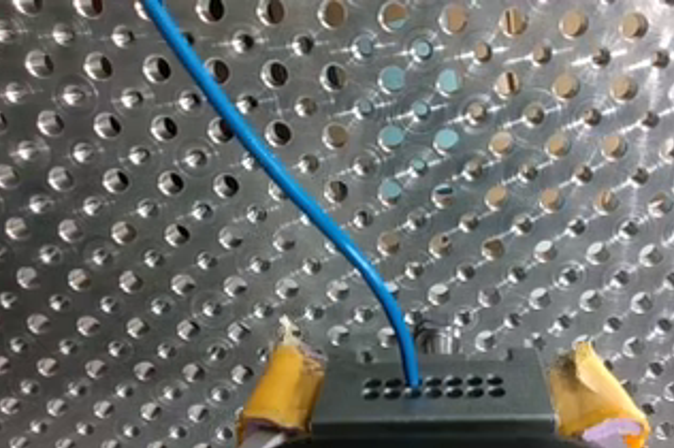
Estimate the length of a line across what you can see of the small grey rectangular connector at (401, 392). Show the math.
Actual span ≈ 4.3 cm
Edge pixels: (320, 393), (546, 391)
Apparent span = √((546 − 320)² + (393 − 391)²) = 226 px
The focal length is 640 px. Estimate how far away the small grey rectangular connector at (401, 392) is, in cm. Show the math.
Distance from the camera = focal length × actual span / apparent span = 640 × 4.3 / 226 = 12.2 cm
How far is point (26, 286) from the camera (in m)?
0.254
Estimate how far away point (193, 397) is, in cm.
27.4
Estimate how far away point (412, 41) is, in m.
0.218
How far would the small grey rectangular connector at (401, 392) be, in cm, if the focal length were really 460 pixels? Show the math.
Distance from the camera = focal length × actual span / apparent span = 460 × 4.3 / 226 = 8.8 cm
